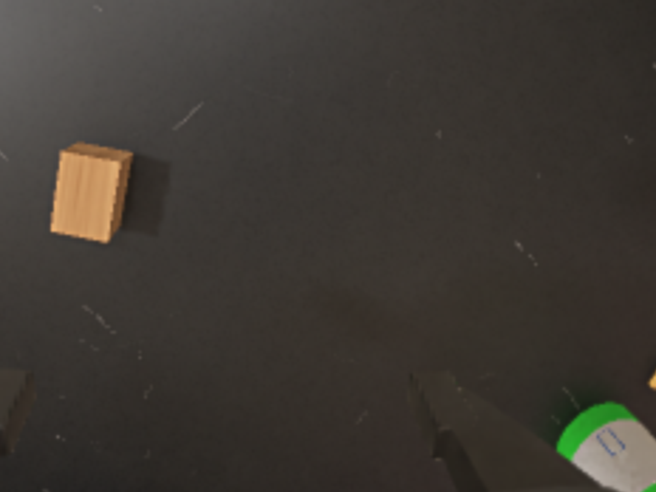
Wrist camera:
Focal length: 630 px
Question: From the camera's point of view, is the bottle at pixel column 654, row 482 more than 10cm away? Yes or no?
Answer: yes

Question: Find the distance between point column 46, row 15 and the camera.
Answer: About 19.5cm from the camera.

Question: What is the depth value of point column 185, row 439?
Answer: The camera is 25.0cm from point column 185, row 439.

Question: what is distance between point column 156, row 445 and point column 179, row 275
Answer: Roughly 7.8cm in a straight line.

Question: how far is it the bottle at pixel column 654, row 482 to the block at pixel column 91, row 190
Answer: 23.7cm or so.

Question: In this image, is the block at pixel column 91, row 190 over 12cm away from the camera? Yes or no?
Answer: yes

